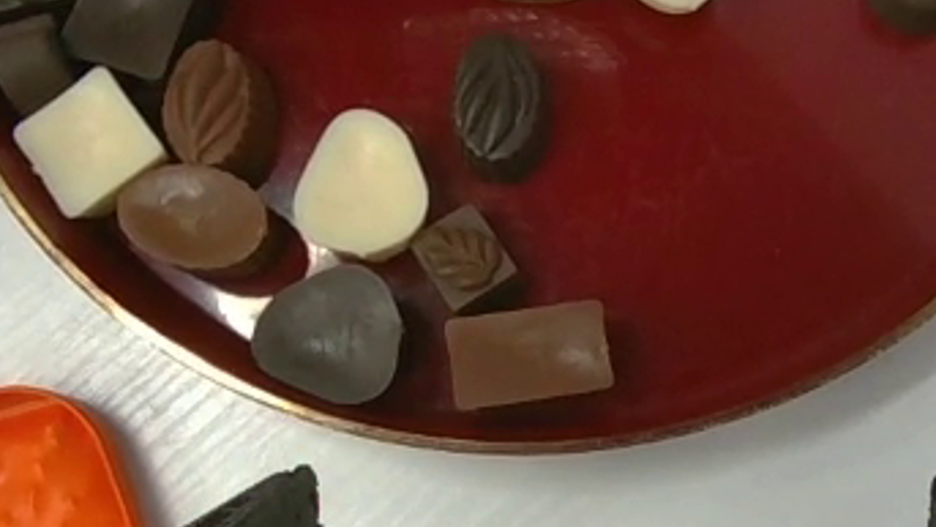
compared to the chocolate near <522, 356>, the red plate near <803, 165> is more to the right in this shot.
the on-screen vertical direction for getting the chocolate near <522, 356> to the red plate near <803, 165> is up
